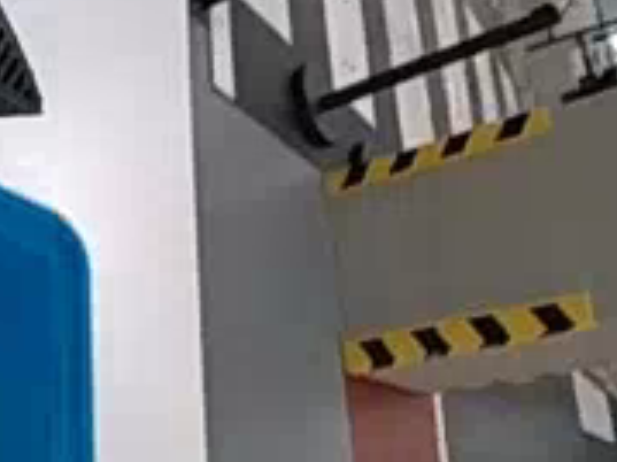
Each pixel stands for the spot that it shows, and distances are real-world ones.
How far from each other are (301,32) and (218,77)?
0.761m

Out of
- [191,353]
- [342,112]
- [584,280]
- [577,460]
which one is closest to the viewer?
[191,353]

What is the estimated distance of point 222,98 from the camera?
2241 mm

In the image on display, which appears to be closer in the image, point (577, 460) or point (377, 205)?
point (377, 205)

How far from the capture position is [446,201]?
2468 millimetres

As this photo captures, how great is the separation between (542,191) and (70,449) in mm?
2181

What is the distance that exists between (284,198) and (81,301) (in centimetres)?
210.2

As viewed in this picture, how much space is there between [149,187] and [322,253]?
2.039 metres

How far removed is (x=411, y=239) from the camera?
8.157 ft

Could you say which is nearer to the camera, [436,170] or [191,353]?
[191,353]

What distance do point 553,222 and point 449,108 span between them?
2728mm

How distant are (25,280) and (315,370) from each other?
200.3 centimetres

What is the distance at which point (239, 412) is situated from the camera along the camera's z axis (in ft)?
6.180

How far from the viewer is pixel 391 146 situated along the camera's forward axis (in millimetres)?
3549

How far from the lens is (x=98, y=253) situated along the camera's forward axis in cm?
46.4

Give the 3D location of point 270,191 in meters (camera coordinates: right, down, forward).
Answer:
(-0.120, -0.120, 2.359)

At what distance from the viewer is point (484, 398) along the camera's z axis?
3989mm

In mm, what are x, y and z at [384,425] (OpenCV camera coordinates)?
(280, 727, 2736)

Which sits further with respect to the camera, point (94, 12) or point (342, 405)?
point (342, 405)

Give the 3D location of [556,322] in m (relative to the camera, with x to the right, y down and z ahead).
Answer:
(0.727, 0.270, 2.183)

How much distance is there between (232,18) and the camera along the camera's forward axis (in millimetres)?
2445

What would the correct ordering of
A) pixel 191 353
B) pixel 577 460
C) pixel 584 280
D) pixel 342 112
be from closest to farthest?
pixel 191 353 → pixel 584 280 → pixel 342 112 → pixel 577 460

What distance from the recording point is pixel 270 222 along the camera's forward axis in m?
2.307
